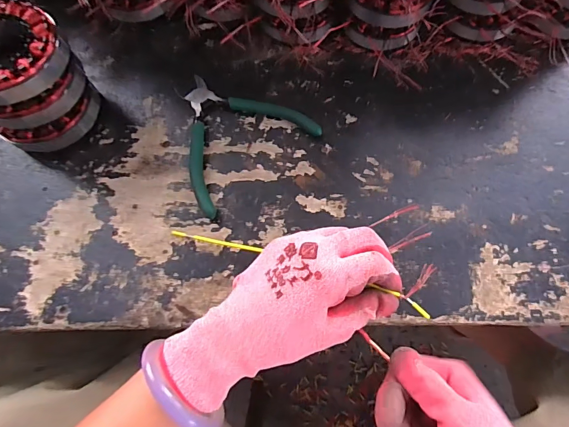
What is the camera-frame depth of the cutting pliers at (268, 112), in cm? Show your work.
Edge pixels: (203, 80), (204, 216)
Actual size across the line of sight: about 13.2 cm
Size in the image = sqrt((204 - 203)^2 + (216 - 80)^2) = 136 px
Focal length: about 380 px
Depth = focal length * actual size / size in the image = 380 * 13.2 / 136 = 36.9 cm
